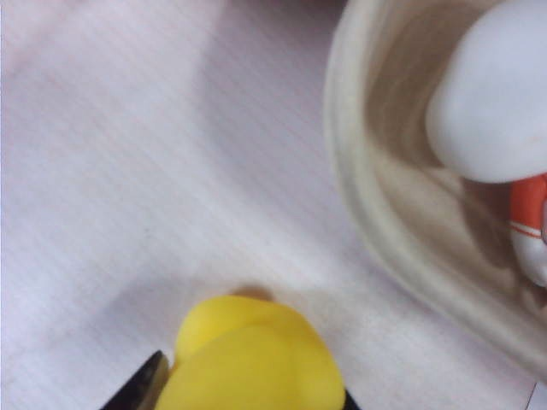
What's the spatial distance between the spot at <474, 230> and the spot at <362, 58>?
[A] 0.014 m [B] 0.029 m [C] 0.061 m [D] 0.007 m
C
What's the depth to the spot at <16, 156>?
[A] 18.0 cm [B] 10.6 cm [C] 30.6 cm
B
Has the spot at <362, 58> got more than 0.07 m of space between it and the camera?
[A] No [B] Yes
B
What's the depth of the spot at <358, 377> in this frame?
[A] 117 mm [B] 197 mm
A
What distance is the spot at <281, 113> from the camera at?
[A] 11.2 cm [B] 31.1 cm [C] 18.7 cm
A
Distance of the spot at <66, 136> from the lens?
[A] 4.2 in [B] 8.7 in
A
